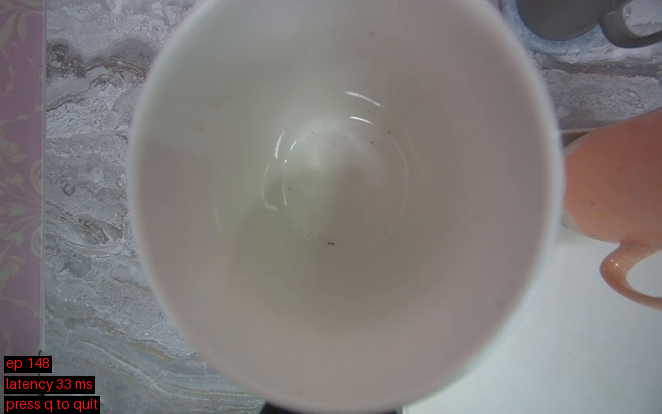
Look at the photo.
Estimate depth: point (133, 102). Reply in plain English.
It's 25.3 centimeters away.
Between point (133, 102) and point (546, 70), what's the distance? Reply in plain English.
Somewhere around 42.2 centimeters.
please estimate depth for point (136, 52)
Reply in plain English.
About 25.4 centimeters from the camera.
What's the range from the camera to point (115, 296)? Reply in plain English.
24.7 centimeters or so.
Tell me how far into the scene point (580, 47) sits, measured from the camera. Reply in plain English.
Maybe 21.6 centimeters.
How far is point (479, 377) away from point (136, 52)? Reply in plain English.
Approximately 46.5 centimeters.
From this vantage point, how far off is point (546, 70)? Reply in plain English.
22.2 centimeters from the camera.
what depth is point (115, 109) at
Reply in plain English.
25.4 centimeters, roughly.
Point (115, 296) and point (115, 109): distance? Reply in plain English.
About 18.9 centimeters apart.
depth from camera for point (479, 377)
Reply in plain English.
About 21.4 centimeters from the camera.
